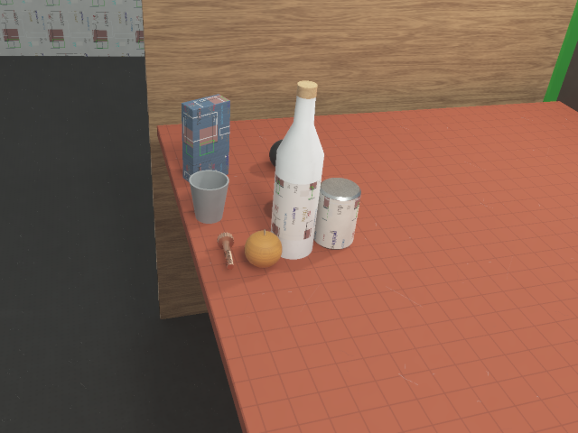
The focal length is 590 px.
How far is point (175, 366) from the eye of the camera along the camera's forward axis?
1.706m

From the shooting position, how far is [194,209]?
3.546 feet

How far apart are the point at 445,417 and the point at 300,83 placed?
50.8 centimetres

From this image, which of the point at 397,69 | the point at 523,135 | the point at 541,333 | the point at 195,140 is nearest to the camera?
the point at 541,333

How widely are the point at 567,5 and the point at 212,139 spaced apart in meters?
1.155

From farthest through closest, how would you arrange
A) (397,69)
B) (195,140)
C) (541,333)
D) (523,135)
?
(397,69), (523,135), (195,140), (541,333)

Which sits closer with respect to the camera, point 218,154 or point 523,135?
point 218,154

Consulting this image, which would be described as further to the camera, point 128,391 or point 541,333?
point 128,391

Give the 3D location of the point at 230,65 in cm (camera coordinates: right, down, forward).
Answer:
(-14.5, -37.7, 146.6)

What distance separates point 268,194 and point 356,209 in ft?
0.770

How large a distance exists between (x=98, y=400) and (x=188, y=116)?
89.4cm

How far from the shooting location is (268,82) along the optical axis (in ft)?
4.995

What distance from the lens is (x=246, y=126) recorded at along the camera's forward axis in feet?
4.715

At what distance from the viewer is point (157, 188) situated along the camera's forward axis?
1594mm

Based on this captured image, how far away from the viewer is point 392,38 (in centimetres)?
156.1

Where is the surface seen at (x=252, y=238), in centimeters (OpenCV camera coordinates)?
(-6.0, 3.6, 96.4)

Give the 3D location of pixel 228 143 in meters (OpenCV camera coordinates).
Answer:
(-0.124, -0.148, 1.195)

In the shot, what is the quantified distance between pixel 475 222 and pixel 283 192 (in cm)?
43.3

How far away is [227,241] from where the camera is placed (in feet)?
3.307

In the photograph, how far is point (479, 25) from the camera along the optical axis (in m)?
1.621

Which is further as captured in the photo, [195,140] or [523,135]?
[523,135]

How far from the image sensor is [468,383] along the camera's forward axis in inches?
32.02

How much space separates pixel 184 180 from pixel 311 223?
34.1 cm
